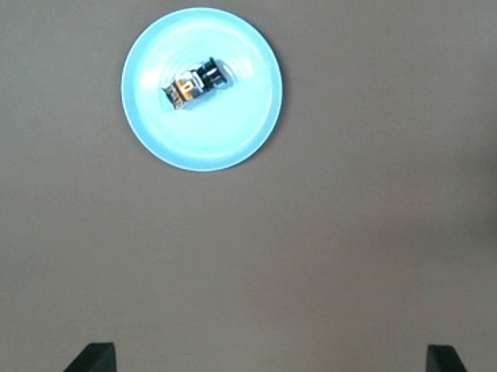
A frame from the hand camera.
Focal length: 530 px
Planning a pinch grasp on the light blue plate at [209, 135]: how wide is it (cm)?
18.3 centimetres
